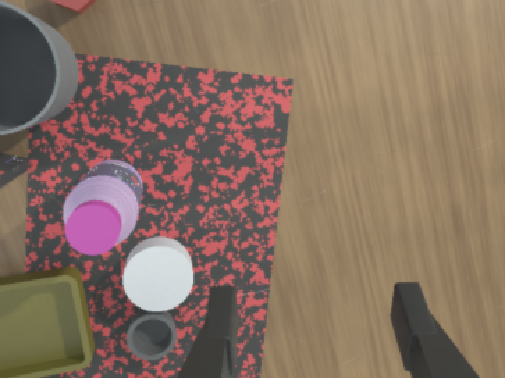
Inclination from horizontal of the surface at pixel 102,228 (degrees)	0
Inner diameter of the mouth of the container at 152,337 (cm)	3.3
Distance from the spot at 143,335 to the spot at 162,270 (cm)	7.3
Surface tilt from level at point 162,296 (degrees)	0
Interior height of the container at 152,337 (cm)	1.7
